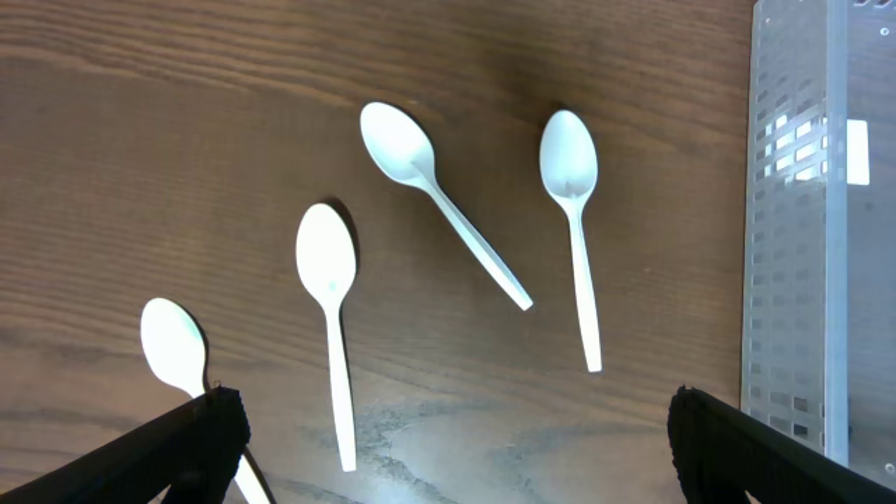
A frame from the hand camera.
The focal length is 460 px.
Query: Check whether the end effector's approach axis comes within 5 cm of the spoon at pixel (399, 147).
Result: yes
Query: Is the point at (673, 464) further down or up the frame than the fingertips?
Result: down
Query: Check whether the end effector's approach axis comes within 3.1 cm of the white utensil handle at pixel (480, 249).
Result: no
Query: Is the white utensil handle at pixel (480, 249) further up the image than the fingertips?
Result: yes
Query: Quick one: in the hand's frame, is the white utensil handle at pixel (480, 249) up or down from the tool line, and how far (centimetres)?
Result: 5.8 cm down
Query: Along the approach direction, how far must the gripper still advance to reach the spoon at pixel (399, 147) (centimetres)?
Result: 23.1 cm
